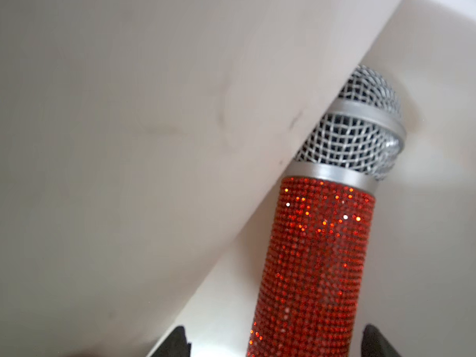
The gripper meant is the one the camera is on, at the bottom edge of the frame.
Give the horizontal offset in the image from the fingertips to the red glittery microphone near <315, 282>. 0.6 in right
